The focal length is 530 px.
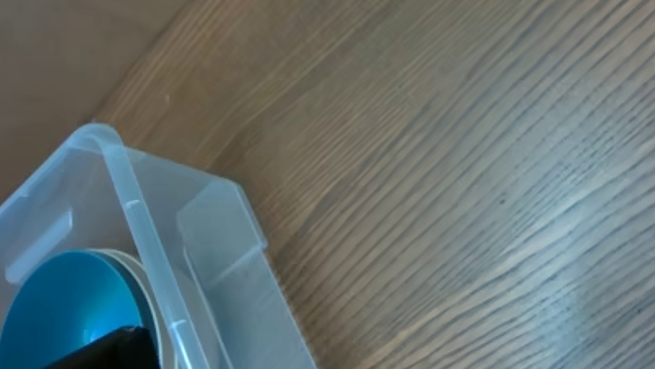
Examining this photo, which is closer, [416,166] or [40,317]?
[416,166]

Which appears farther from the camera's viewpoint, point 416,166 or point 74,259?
point 74,259

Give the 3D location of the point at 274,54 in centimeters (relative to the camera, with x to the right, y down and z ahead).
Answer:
(-4.4, -11.3, 46.8)

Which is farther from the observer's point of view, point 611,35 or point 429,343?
point 429,343

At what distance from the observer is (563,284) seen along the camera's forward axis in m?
0.321

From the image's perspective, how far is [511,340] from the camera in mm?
335

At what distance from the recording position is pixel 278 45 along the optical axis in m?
0.468

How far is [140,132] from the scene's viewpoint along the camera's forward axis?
1.799 ft

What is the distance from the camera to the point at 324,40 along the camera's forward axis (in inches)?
17.42

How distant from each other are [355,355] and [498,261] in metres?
0.128

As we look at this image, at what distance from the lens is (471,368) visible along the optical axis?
348 mm

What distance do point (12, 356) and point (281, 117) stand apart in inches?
11.13

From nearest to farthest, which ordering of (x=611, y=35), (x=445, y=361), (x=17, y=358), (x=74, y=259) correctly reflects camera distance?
(x=611, y=35), (x=445, y=361), (x=74, y=259), (x=17, y=358)

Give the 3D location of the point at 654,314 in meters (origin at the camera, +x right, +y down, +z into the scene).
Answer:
(0.192, 0.077, 0.292)

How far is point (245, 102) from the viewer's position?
0.480 m

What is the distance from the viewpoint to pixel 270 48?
47.2cm

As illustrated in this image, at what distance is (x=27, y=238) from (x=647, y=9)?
18.89 inches

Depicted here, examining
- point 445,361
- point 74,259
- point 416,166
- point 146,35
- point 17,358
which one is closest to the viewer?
point 445,361

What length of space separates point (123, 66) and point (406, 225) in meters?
0.349

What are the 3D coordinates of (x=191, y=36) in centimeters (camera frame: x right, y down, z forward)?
(-12.8, -14.2, 52.7)

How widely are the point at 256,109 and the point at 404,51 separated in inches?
5.65

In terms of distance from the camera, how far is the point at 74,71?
21.34 inches

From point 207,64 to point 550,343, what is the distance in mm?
378
